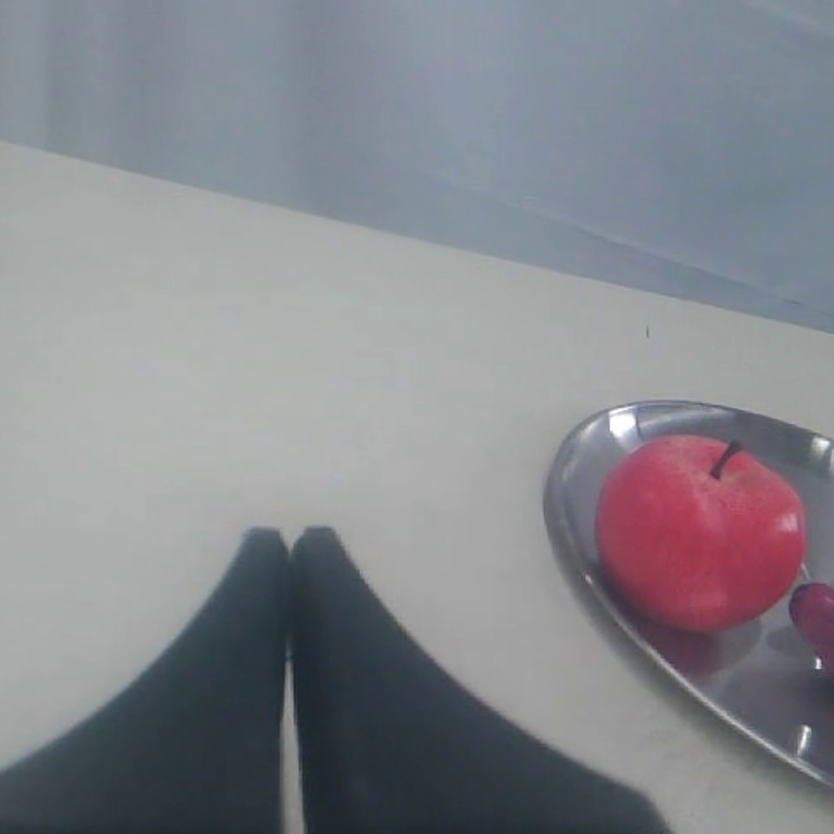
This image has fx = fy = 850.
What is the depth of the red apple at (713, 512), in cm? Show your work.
Physical size ≈ 7.9 cm
Edge pixels: (640, 611), (755, 458)
Apparent size = √((755 − 640)² + (611 − 458)²) = 191 px
Distance from the camera = focal length × physical size ÷ apparent size = 850 × 7.9 ÷ 191 = 35.2 cm
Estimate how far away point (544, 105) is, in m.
0.955
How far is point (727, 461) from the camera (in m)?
0.354
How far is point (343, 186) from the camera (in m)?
1.024
